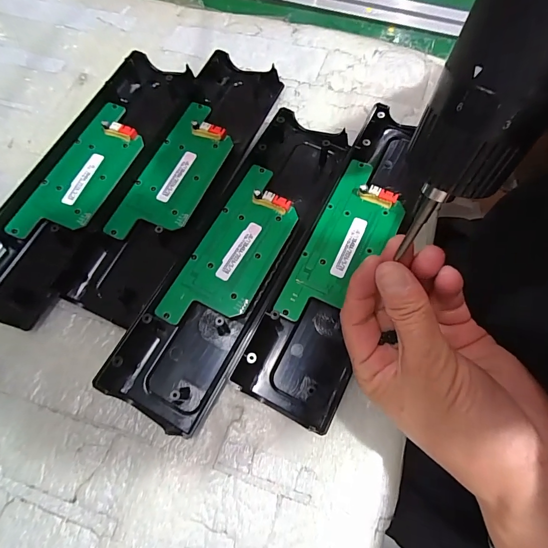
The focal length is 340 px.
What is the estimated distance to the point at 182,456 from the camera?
0.207 meters

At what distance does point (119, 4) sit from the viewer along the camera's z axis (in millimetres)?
356

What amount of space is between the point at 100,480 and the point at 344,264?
0.679ft

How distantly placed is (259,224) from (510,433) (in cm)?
18.7

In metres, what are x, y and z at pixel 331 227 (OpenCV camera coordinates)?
(0.042, -0.035, 0.252)

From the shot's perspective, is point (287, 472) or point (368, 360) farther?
point (287, 472)

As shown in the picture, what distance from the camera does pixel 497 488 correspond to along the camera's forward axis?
141mm

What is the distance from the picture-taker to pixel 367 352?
180 millimetres

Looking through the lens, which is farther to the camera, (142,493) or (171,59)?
(171,59)

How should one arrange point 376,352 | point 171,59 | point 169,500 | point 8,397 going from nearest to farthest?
1. point 376,352
2. point 169,500
3. point 8,397
4. point 171,59

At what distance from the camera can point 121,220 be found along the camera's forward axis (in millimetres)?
257

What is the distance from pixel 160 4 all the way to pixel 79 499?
17.66 inches

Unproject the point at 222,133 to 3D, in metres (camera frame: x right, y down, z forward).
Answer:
(-0.042, -0.115, 0.278)

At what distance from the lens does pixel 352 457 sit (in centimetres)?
20.6

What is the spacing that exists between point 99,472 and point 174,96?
0.962 ft

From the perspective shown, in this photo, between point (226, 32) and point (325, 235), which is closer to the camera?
point (325, 235)

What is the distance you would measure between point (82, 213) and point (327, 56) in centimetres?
26.5

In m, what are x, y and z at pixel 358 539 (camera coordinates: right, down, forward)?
(0.048, 0.150, 0.193)

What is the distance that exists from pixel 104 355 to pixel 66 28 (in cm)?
34.0

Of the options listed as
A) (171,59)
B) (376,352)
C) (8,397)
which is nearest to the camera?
(376,352)

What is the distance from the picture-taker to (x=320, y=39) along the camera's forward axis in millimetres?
336

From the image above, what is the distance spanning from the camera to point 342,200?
26.0 centimetres

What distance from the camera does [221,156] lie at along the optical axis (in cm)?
27.7
